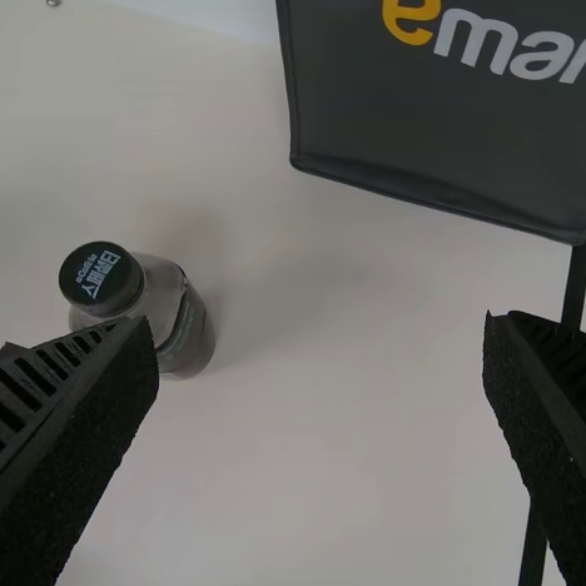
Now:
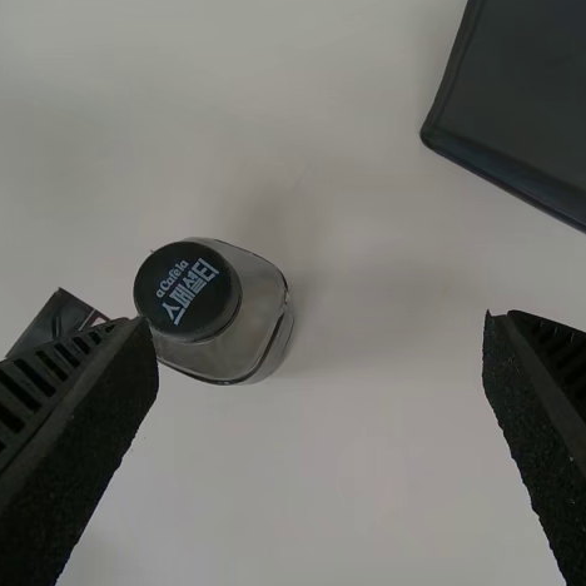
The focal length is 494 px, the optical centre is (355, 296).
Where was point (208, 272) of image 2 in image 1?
[112, 258]
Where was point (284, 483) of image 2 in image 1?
[228, 459]
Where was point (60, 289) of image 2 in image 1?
[7, 342]
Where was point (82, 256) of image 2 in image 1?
[22, 311]
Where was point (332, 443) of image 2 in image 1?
[263, 417]
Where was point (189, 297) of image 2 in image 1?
[101, 278]
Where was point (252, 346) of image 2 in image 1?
[162, 318]
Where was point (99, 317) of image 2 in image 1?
hidden
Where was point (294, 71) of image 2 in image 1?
[180, 134]
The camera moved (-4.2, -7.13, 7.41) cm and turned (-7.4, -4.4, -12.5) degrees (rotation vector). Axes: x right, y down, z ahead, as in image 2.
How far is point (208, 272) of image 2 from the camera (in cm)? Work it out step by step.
In image 1: (112, 258)
Lens distortion: small
Corrected for the turn = (112, 258) rotated by (7.4, 4.4, 12.5) degrees = (172, 148)
Parallax in y = 148 - 272 = -124 px
Pixels from centre = 148 - 296 = -148 px
Depth = (focal length × move down - pixels from centre × move ahead) / parallax = (494 × (-7.13) - (-148) × 7.41) / (-124) = (-3522.22 - (-1096.68)) / (-124) = -2425.54 / (-124) = 19.6 cm
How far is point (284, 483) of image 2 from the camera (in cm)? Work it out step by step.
In image 1: (228, 459)
Lens distortion: small
Corrected for the turn = (228, 459) rotated by (7.4, 4.4, 12.5) degrees = (247, 363)
Parallax in y = 363 - 483 = -120 px
Pixels from centre = 363 - 296 = 67 px
Depth = (focal length × move down - pixels from centre × move ahead) / parallax = (494 × (-7.13) - 67 × 7.41) / (-120) = (-3522.22 - 496.47) / (-120) = -4018.69 / (-120) = 33.5 cm
